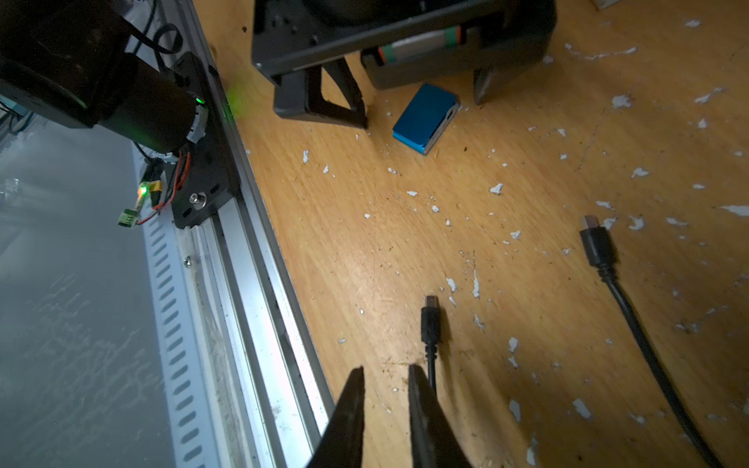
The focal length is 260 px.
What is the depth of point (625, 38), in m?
0.156
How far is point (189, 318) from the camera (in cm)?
22.3
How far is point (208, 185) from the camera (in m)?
0.242
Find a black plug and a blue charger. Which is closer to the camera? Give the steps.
Black plug: pixel (430, 311), depth ≈ 15.2 cm
Blue charger: pixel (430, 111), depth ≈ 18.2 cm
Compare the depths: 15.2 < 18.2
Closer to the camera: black plug
